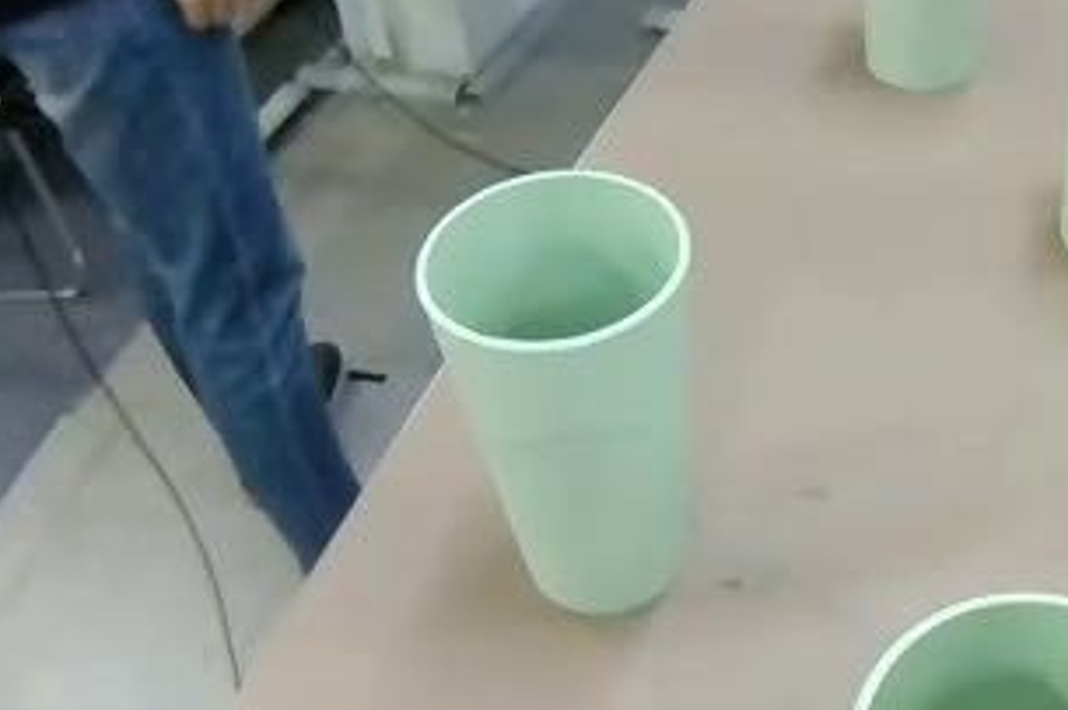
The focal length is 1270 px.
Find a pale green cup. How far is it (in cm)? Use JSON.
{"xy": [555, 274], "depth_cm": 44.5}
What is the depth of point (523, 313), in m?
0.45
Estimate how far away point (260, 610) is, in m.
1.63
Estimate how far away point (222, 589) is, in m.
1.65
